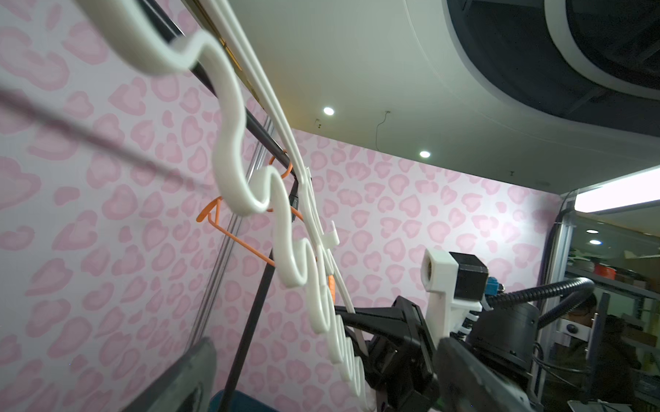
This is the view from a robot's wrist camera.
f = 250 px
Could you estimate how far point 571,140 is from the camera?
Looks like 199.8 cm.
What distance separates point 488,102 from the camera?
196.6 cm from the camera.
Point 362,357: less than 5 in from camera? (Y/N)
N
